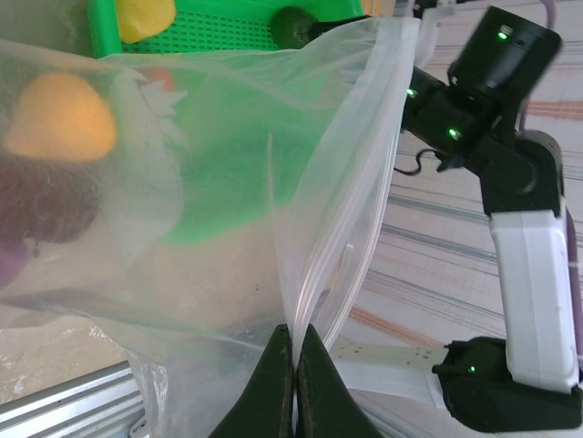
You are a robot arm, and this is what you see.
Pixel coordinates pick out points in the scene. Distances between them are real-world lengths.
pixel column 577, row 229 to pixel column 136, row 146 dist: 749mm
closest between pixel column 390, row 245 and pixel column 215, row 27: pixel column 215, row 27
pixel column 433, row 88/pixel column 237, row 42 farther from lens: pixel column 237, row 42
